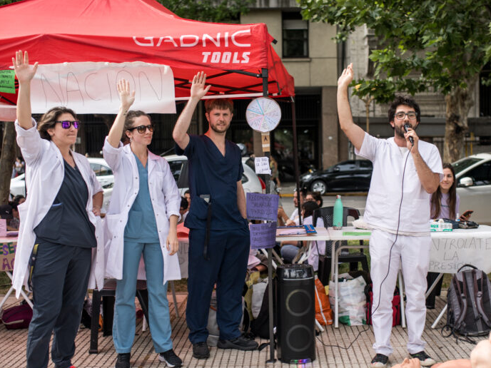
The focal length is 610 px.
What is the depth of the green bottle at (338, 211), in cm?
622.3
